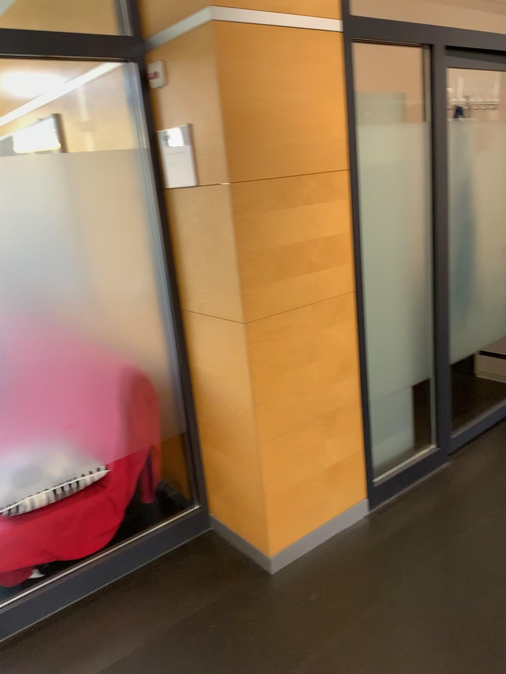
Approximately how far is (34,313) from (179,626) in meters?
1.27

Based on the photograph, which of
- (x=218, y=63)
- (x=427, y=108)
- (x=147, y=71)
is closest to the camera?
(x=218, y=63)

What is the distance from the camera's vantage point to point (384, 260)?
8.69 feet

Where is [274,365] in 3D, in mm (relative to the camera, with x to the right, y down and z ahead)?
(88, 143, 2203)

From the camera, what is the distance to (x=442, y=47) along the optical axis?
8.37 feet

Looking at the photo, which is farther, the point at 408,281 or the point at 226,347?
the point at 408,281

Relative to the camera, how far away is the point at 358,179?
2551 mm

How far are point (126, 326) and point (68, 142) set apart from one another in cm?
106

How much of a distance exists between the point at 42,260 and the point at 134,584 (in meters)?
1.37

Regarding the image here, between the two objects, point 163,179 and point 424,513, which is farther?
point 424,513

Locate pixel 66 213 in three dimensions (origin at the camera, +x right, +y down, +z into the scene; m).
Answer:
(-0.69, -0.43, 2.08)

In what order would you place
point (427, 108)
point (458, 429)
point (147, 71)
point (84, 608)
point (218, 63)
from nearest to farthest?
point (218, 63), point (147, 71), point (84, 608), point (427, 108), point (458, 429)

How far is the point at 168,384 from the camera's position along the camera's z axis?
2490 millimetres

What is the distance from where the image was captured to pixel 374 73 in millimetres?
2475

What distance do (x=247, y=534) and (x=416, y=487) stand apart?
967mm

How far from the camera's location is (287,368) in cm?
225

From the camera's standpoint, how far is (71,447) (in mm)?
2252

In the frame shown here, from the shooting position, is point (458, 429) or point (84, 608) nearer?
point (84, 608)

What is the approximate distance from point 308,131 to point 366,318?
37.7 inches

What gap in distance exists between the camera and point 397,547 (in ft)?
7.78

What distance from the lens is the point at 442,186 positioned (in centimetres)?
286

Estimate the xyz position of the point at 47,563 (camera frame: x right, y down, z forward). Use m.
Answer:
(-0.85, 0.97, 2.33)

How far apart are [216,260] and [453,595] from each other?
5.00ft
